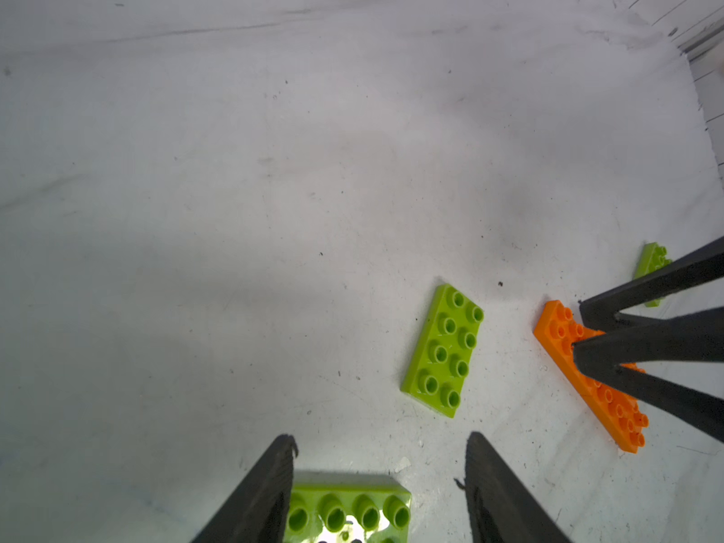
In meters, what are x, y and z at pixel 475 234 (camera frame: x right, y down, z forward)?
(0.078, -0.024, 0.208)

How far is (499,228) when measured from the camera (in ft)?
0.723

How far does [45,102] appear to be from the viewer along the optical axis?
117 mm

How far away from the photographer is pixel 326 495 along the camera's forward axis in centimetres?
12.8

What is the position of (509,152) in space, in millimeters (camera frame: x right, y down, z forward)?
(119, -89, 243)

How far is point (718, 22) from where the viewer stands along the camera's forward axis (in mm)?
504

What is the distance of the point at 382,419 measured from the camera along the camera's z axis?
6.06 inches

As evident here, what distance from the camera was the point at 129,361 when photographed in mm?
114

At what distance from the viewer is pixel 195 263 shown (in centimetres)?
13.0

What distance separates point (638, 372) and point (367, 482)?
130 mm

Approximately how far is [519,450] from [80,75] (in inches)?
11.23

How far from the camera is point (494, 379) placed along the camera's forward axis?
192mm

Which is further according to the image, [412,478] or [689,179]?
[689,179]

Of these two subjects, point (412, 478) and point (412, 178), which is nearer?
point (412, 478)

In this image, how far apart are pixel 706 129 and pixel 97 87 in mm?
815

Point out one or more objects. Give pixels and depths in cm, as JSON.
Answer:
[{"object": "lime-green brick", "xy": [348, 510], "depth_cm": 13.0}]

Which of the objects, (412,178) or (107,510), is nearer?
(107,510)

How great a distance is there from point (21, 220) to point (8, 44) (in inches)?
2.53
